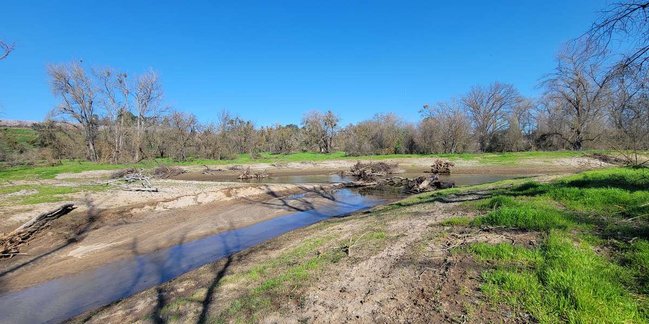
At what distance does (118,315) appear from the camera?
163 inches

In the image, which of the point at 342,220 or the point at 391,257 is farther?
the point at 342,220

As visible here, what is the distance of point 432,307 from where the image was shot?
2924mm

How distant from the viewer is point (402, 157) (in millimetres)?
36062

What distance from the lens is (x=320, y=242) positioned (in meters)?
6.13

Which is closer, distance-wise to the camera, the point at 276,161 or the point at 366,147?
the point at 276,161

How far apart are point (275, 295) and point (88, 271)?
5.95 m

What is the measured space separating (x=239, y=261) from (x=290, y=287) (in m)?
2.57

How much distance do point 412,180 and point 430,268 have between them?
14.6 m

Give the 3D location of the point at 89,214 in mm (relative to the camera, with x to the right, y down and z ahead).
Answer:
(-8882, 1973, 9688)

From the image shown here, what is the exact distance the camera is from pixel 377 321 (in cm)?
292

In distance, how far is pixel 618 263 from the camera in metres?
3.05

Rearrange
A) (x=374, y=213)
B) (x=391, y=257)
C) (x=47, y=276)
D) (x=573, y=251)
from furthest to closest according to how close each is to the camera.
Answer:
(x=374, y=213), (x=47, y=276), (x=391, y=257), (x=573, y=251)

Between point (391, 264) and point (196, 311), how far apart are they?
307 cm

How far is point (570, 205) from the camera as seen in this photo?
5.46m

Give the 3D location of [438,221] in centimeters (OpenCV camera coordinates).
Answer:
(261, 137, 587)

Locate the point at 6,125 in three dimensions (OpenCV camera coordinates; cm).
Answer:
(-6586, -757, 5312)

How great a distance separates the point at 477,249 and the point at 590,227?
6.57ft

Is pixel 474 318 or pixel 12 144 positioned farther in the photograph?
pixel 12 144

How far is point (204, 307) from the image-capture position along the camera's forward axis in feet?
12.7

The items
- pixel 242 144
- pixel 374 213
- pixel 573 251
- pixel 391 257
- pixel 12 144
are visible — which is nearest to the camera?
pixel 573 251

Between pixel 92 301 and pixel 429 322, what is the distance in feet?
21.3

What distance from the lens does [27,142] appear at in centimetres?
3606
